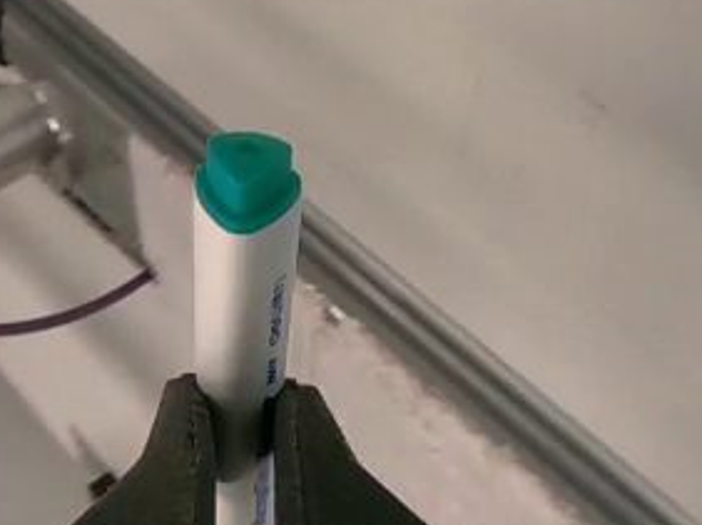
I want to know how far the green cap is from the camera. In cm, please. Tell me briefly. About 11.0 centimeters from the camera.
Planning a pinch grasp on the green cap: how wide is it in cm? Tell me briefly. roughly 1.2 centimeters
